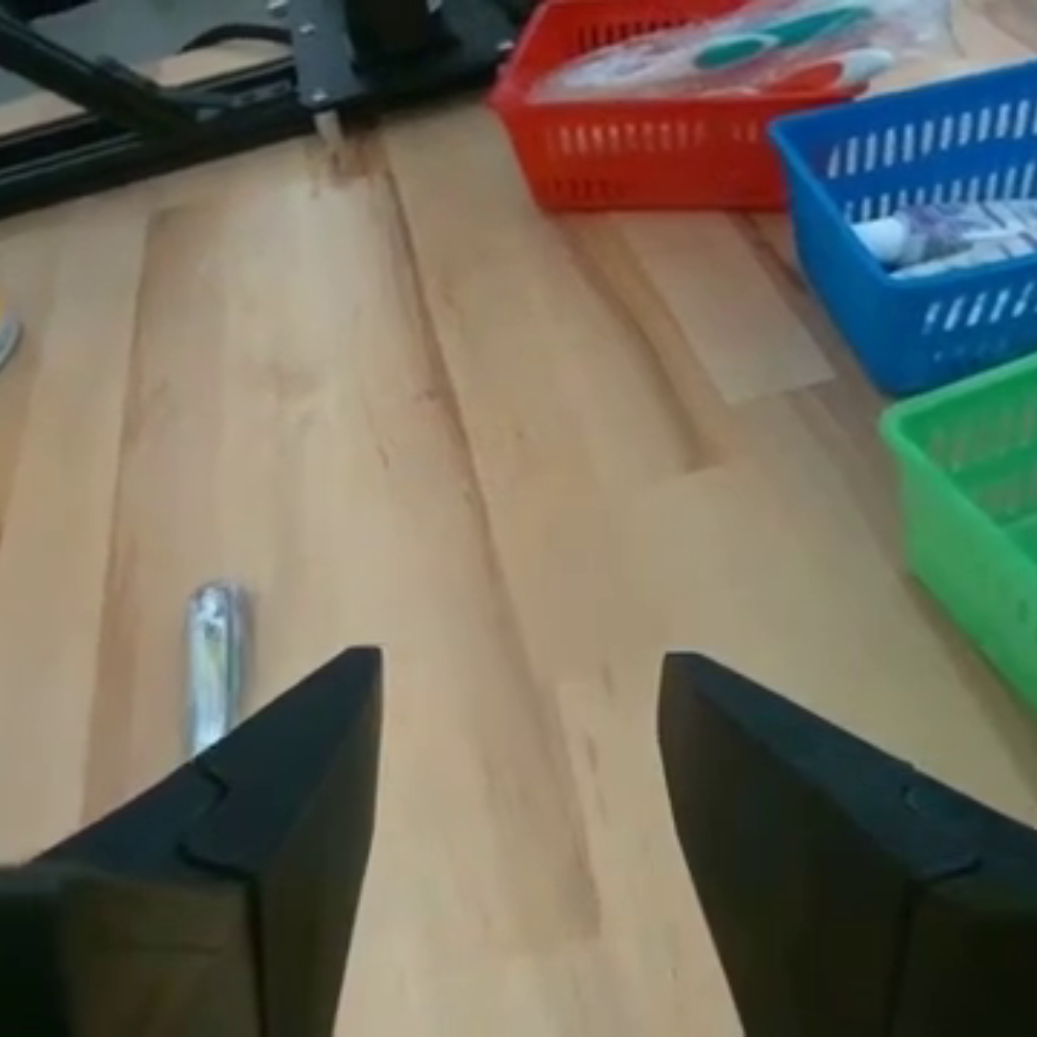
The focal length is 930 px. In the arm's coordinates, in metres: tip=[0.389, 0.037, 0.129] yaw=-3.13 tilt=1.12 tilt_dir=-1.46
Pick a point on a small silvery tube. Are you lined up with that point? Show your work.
Small silvery tube: at (208, 649)
Where the gripper would land if lowered straight down: (622, 1023)
Error right in the picture ≈ -0.116 m
Error up in the picture ≈ 0.112 m
Picture right, in the arm's axes = (cos(yaw), sin(yaw)) = (cos(-3.13), sin(-3.13)) = (-1.000, -0.012)
Picture up, in the arm's axes = (-sin(yaw), cos(yaw)) = (0.012, -1.000)
Move = error right × picture right + error up × picture up = -0.116 × (-1.000, -0.012) + 0.112 × (0.012, -1.000) = (0.117, -0.111) m
New position = tip + move = (0.389, 0.037) + (0.117, -0.111) = (0.506, -0.074) m
Length of the move = √(0.117² + (-0.111)²) = 0.161 m
Lined up (within 0.02 m)? 0.161 ≥ 0.02, so no
